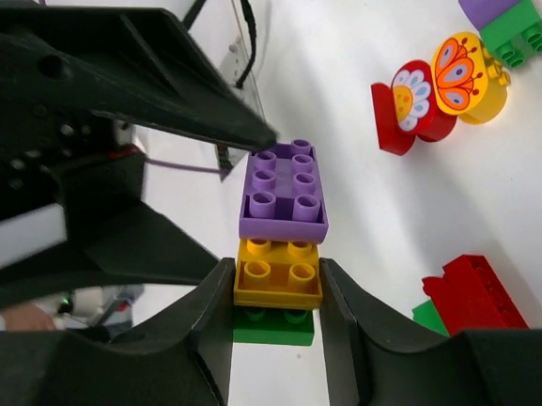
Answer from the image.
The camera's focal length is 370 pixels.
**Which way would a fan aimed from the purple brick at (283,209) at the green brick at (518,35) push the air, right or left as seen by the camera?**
right

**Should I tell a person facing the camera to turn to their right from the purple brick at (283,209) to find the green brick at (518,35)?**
no

